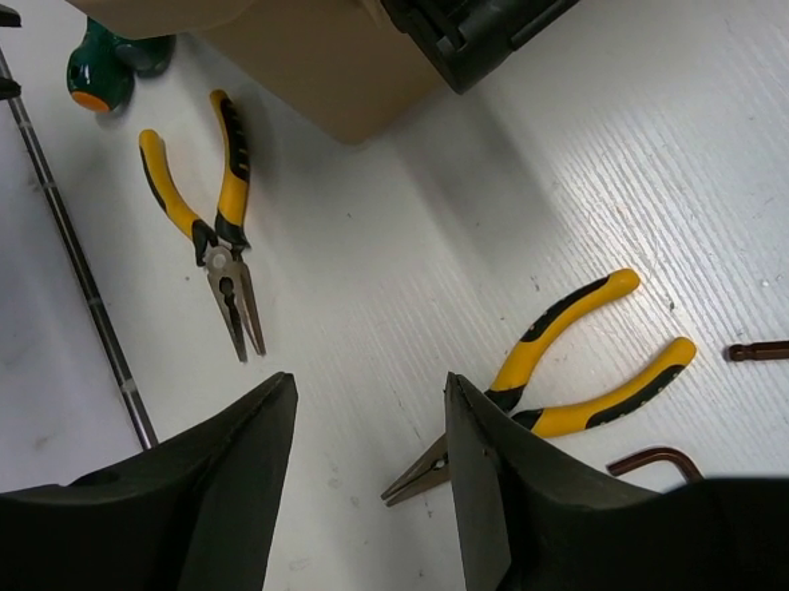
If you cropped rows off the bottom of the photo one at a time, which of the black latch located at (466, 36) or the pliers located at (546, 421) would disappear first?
The pliers.
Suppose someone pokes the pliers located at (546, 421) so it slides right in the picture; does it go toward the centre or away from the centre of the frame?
Away from the centre.
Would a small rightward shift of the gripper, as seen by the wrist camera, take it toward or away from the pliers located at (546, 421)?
Toward.
